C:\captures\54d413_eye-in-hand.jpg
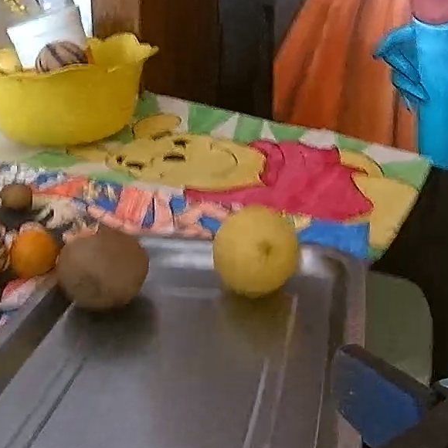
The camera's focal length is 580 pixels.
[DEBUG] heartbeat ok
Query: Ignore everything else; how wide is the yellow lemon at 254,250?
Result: 5.4 cm
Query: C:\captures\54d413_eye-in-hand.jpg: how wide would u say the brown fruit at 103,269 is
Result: 5.5 cm
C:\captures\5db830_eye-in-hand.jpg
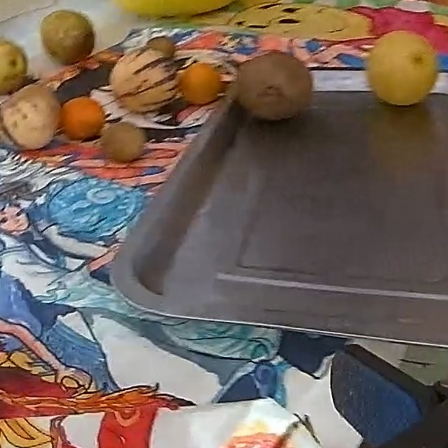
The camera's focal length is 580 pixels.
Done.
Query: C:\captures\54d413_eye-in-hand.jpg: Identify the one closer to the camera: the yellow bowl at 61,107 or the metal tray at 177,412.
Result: the metal tray
